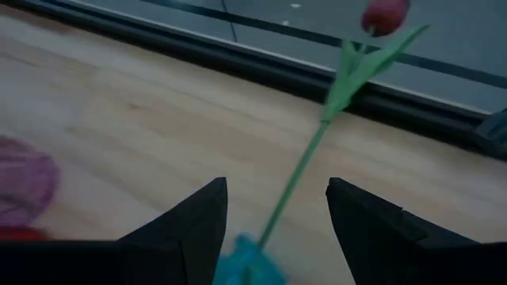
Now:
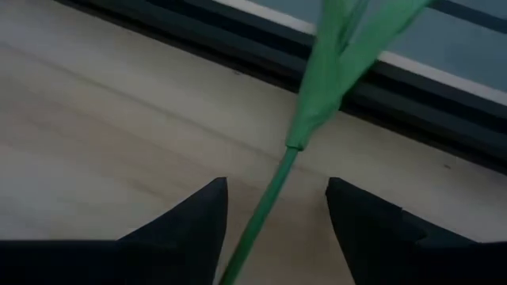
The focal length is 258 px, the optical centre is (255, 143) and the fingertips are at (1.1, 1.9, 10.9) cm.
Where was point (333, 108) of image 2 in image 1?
[346, 101]
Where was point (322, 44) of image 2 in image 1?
[338, 74]
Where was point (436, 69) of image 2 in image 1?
[412, 90]
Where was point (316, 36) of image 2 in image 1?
[336, 71]
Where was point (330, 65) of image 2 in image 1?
[344, 81]
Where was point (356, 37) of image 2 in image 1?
[357, 71]
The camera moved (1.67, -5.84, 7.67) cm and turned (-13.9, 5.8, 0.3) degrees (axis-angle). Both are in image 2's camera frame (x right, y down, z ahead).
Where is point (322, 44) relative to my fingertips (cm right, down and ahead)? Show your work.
Match in image 1: (338, 74)
Lens distortion: small
Corrected for the turn = (338, 74) rotated by (13.9, -5.8, -0.3) degrees = (316, 3)
Shift in y = 3 - 44 = -41 px
Pixels from centre = 3 - 143 = -140 px
Depth = (focal length × move down - pixels from centre × move ahead) / shift = (258 × (-5.84) - (-140) × 7.67) / (-41) = (-1506.72 - (-1073.8)) / (-41) = -432.92 / (-41) = 10.6 cm
Right of the camera = (x - centre x) × depth / focal length = (322 - 255) × 10.6 / 258 = 2.8 cm
Down from the camera = (y - centre y) × depth / focal length = (44 - 143) × 10.6 / 258 = -4.1 cm
From the fingertips = (right, down, depth) - fingertips = (2.8, -4.1, 10.6) - (1.1, 1.9, 10.9) = (1.7, -6.0, -0.3) cm
Is that point where the fingertips would close? no
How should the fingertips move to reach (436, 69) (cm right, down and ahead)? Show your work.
Match in image 1: (412, 90)
Lens distortion: small
Corrected for the turn = (412, 90) rotated by (13.9, -5.8, -0.3) degrees = (389, 24)
Shift in x = 389 - 436 = -47 px
Pixels from centre = 389 - 255 = 134 px
Depth = (focal length × move right - pixels from centre × move ahead) / shift = (258 × 1.67 - 134 × 7.67) / (-47) = (430.86 - 1027.78) / (-47) = -596.92 / (-47) = 12.7 cm
Right of the camera = (x - centre x) × depth / focal length = (436 - 255) × 12.7 / 258 = 8.9 cm
Down from the camera = (y - centre y) × depth / focal length = (69 - 143) × 12.7 / 258 = -3.6 cm
From the fingertips = (right, down, depth) - fingertips = (8.9, -3.6, 12.7) - (1.1, 1.9, 10.9) = (7.8, -5.5, 1.8) cm
Is that point where the fingertips would close? no
